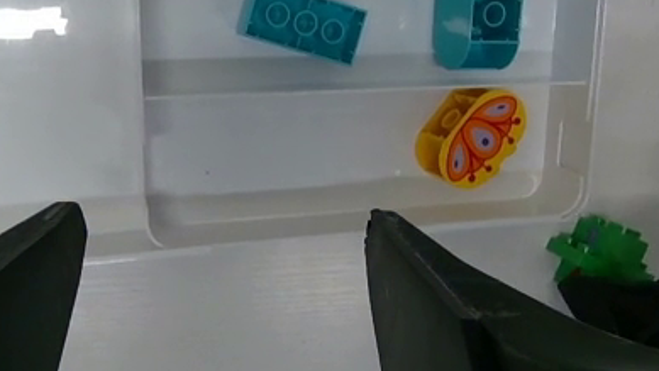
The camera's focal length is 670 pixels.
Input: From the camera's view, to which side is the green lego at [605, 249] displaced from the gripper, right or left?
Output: right
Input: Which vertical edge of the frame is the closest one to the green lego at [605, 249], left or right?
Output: right
